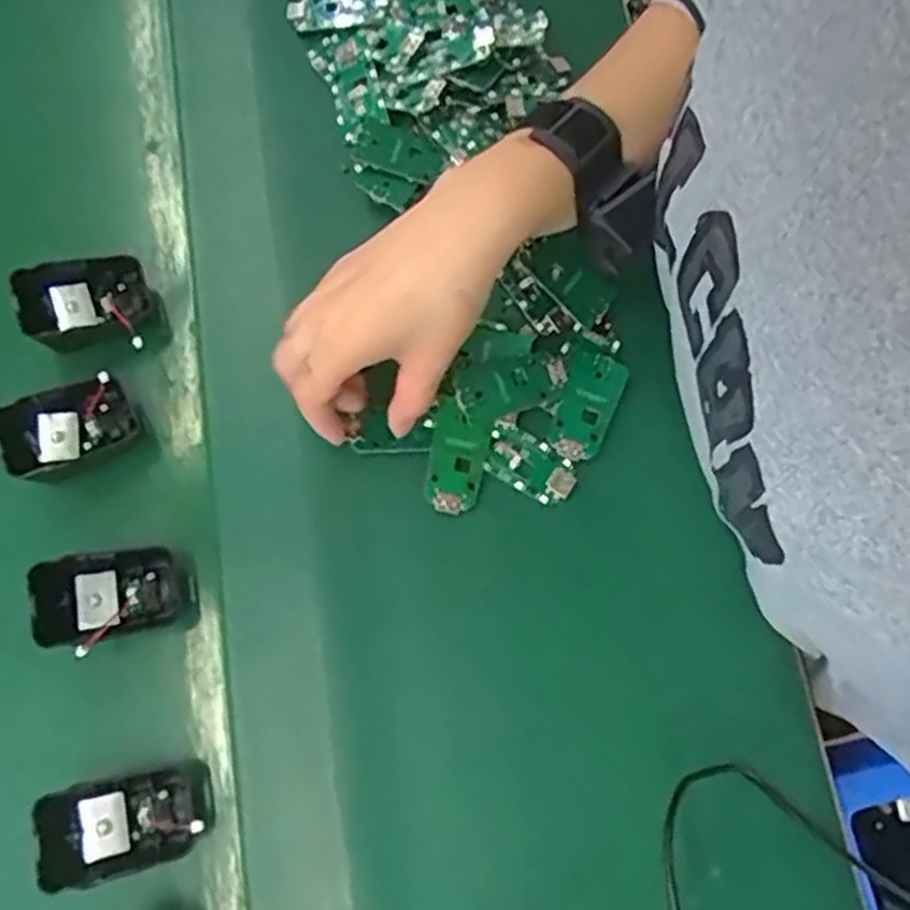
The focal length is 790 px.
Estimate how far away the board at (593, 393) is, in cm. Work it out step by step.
Endpoints: (603, 351), (560, 455)
Actual span ≈ 6.3 cm
Span in the image = √((603 − 560)² + (455 − 351)²) = 113 px
Depth = focal length × actual span ÷ span in the image = 790 × 6.3 ÷ 113 = 44.0 cm
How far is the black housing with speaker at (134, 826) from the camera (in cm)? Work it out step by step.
Endpoints: (37, 846), (214, 807)
Actual span ≈ 8.8 cm
Span in the image = √((214 − 37)² + (846 − 807)²) = 181 px
Depth = focal length × actual span ÷ span in the image = 790 × 8.8 ÷ 181 = 38.4 cm
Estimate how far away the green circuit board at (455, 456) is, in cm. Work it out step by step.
Endpoints: (454, 397), (440, 513)
Actual span ≈ 6.4 cm
Span in the image = √((454 − 440)² + (513 − 397)²) = 117 px
Depth = focal length × actual span ÷ span in the image = 790 × 6.4 ÷ 117 = 43.2 cm
